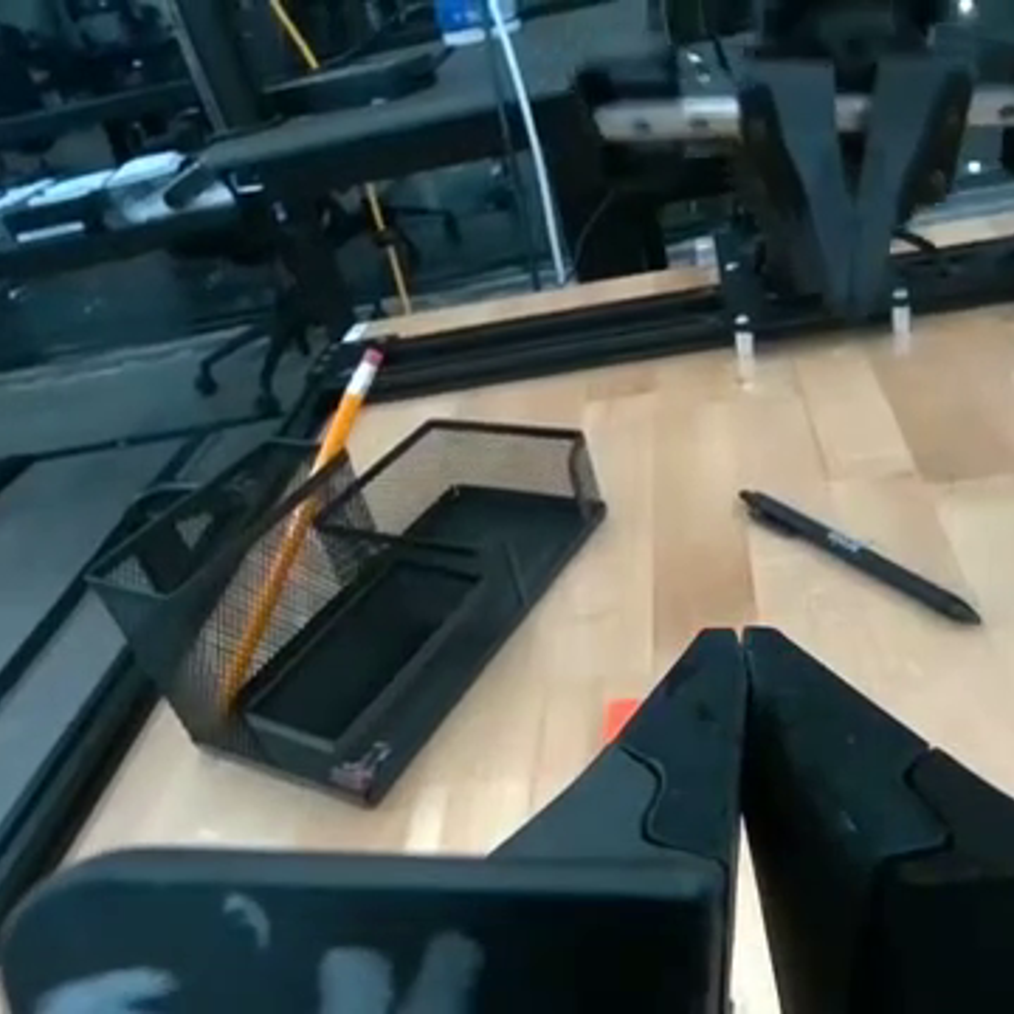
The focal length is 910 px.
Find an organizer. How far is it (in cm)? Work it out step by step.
Pixel: (398, 559)
Edges: (234, 465), (485, 664)
Size in the image = √((485 − 234)² + (664 − 465)²) = 320 px
True size ≈ 14.1 cm
Distance = focal length × true size ÷ size in the image = 910 × 14.1 ÷ 320 = 40.1 cm
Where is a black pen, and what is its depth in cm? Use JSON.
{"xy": [773, 511], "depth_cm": 45.8}
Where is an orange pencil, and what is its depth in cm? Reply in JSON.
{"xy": [353, 398], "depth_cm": 39.1}
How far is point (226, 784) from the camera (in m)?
0.383
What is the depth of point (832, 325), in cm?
62.8
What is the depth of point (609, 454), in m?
0.551
